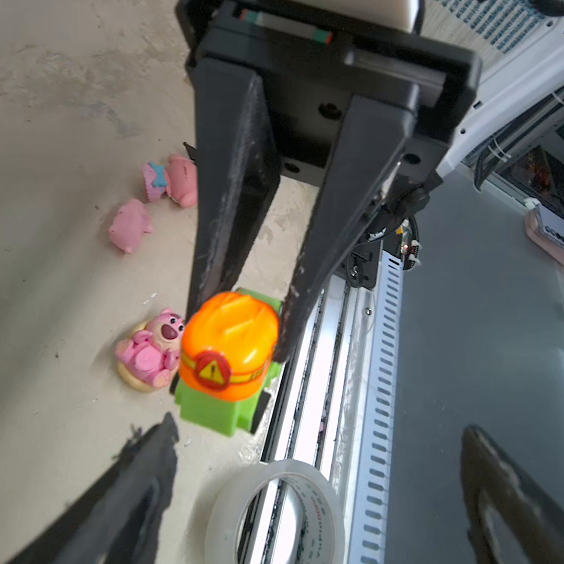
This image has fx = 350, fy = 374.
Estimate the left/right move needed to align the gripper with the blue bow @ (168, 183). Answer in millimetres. Left by 152 mm.
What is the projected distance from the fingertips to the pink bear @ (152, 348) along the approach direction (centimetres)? 15.9 cm.
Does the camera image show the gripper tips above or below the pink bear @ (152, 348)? Below.
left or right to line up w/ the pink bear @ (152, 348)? Left.
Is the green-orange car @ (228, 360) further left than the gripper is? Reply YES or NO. YES.
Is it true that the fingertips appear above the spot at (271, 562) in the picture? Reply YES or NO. YES.
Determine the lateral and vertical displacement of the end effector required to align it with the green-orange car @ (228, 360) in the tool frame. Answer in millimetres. Left by 23 mm, up by 20 mm.
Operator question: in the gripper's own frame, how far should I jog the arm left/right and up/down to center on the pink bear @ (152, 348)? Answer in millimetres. Left by 131 mm, down by 110 mm.
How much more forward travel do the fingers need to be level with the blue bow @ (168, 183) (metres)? 0.294 m.
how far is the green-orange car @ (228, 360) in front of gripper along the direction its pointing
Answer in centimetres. 0.9 cm.
